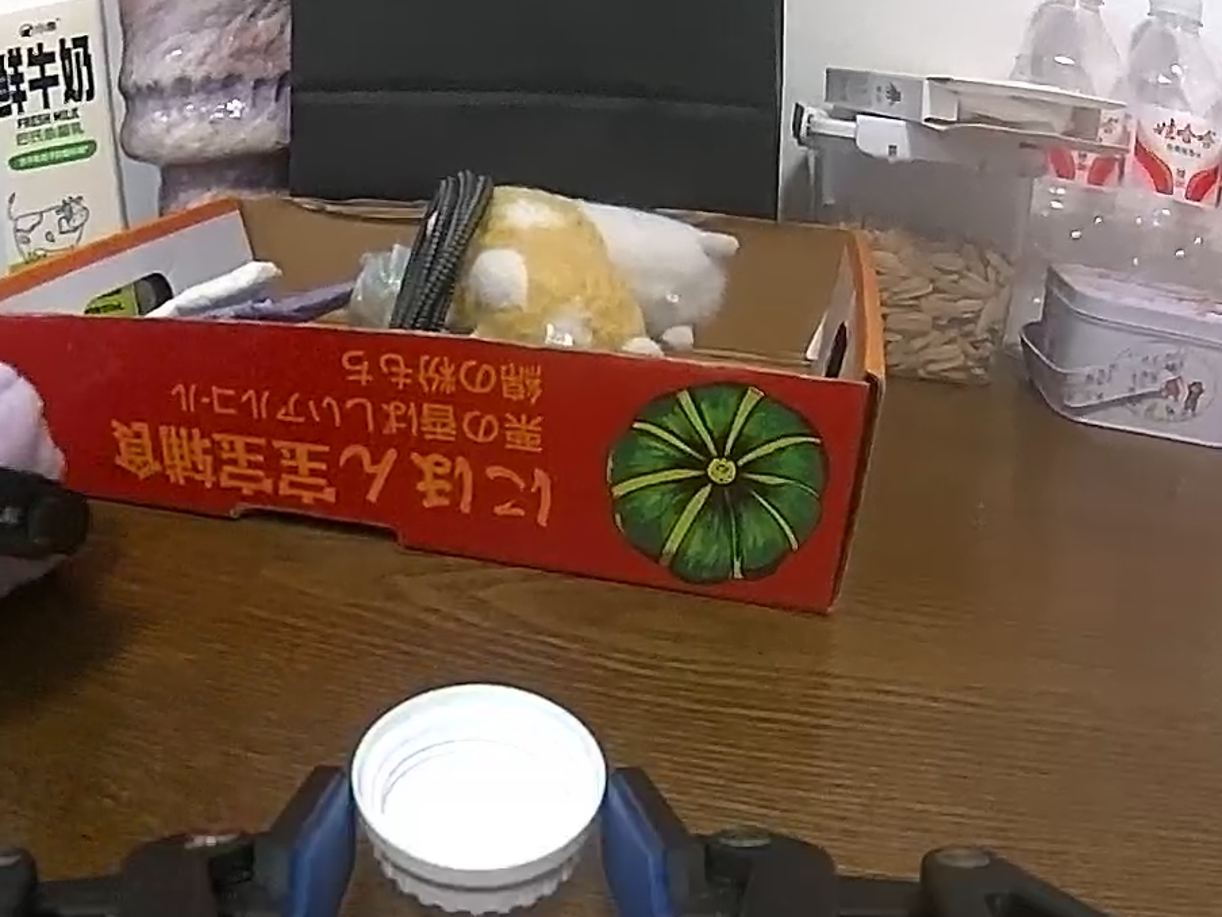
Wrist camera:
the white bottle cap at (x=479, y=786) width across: 4 cm
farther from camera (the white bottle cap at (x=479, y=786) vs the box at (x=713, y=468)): the box
